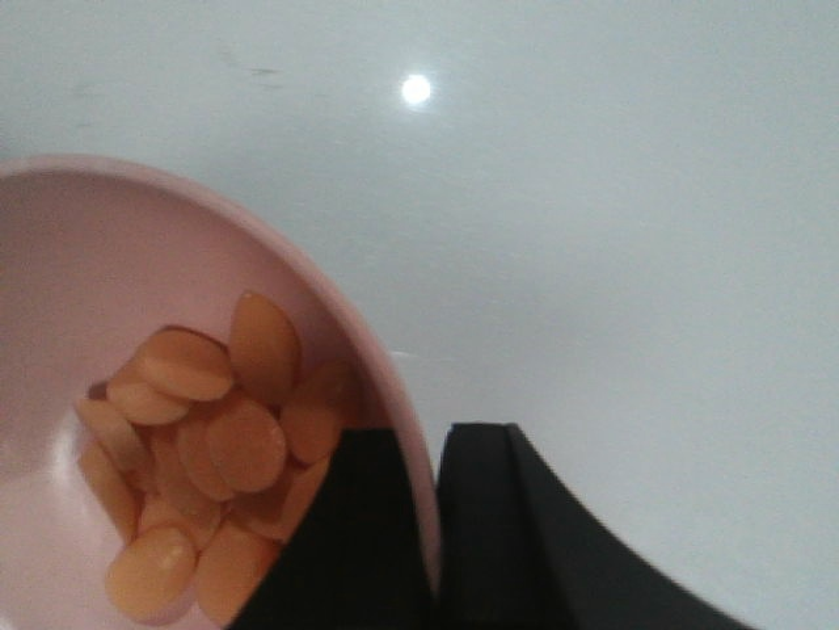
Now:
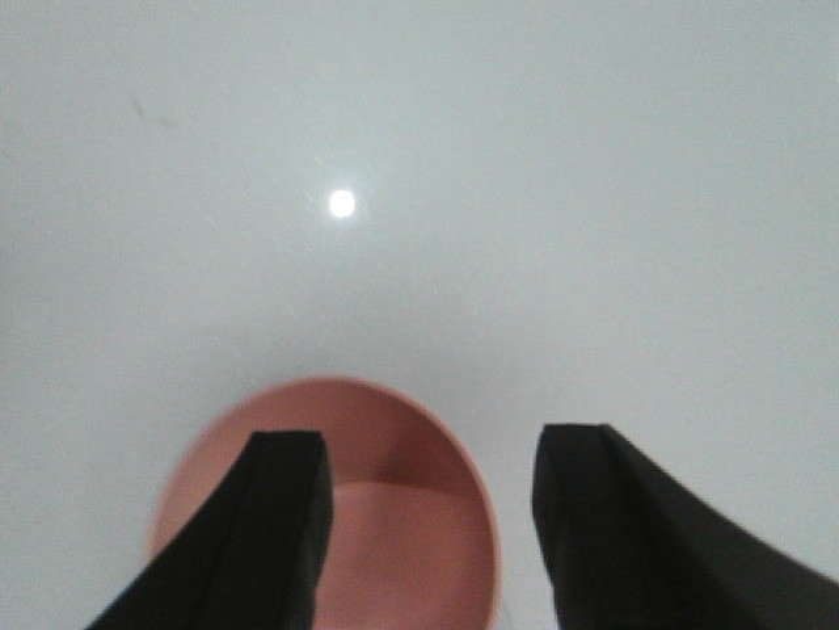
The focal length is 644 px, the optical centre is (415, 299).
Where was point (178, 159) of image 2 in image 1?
[304, 110]
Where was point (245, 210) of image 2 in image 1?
[393, 176]
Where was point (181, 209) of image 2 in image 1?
[314, 178]
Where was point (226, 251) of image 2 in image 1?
[373, 232]
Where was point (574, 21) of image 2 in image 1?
out of view
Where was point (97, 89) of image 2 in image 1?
[196, 21]
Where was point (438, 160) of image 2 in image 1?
[645, 92]
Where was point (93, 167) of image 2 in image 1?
[204, 126]
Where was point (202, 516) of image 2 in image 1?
on the gripper
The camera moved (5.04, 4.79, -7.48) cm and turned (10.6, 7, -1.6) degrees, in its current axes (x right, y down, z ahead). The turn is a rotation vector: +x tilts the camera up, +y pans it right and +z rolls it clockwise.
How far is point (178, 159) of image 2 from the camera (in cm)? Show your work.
Match in image 1: (304, 110)
Lens distortion: small
Corrected for the turn = (304, 110) rotated by (-10.6, -7, 1.6) degrees = (230, 227)
Disparity in y = 227 - 159 = 68 px
Pixels from centre = 227 - 299 = -72 px
Depth = (focal length * move down - pixels from centre * move ahead) / disparity = (644 * 4.79 - (-72) * (-7.48)) / 68 = (3084.76 - 538.56) / 68 = 2546.2 / 68 = 37.4 cm
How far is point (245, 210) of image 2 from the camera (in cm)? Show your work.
Match in image 1: (393, 176)
Lens distortion: small
Corrected for the turn = (393, 176) rotated by (-10.6, -7, 1.6) degrees = (316, 294)
Disparity in y = 294 - 210 = 84 px
Pixels from centre = 294 - 299 = -5 px
Depth = (focal length * move down - pixels from centre * move ahead) / disparity = (644 * 4.79 - (-5) * (-7.48)) / 84 = (3084.76 - 37.4) / 84 = 3047.36 / 84 = 36.3 cm
